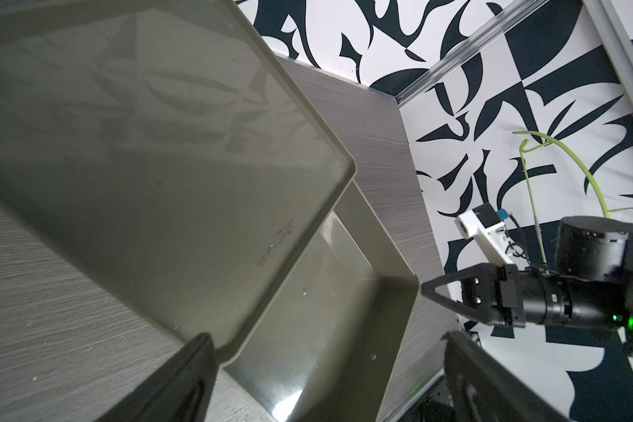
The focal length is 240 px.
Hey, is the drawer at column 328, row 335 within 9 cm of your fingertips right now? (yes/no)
No.
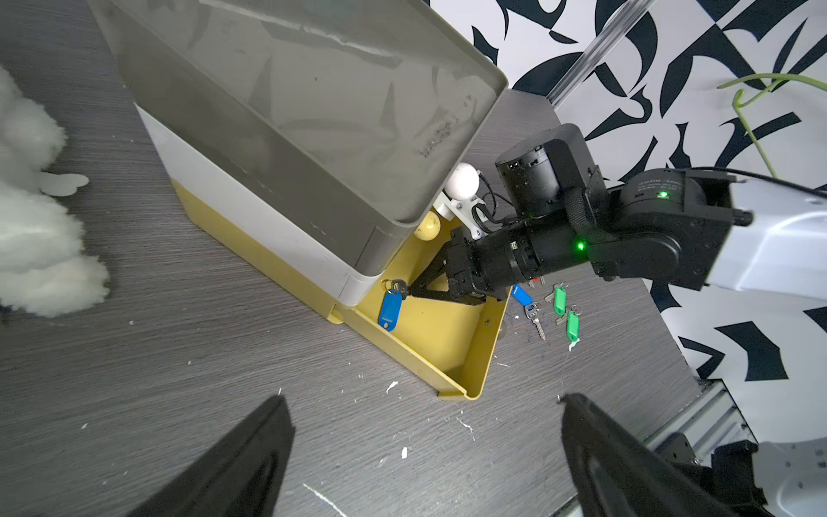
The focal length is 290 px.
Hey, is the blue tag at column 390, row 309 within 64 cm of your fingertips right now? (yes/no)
Yes.
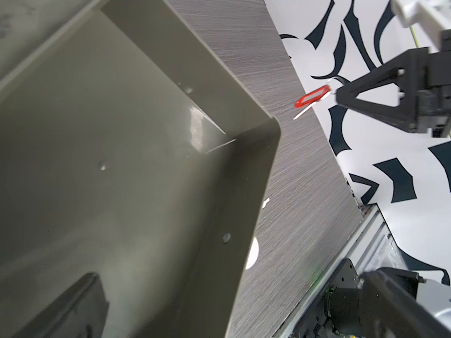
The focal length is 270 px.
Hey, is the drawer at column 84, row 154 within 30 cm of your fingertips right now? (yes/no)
Yes.
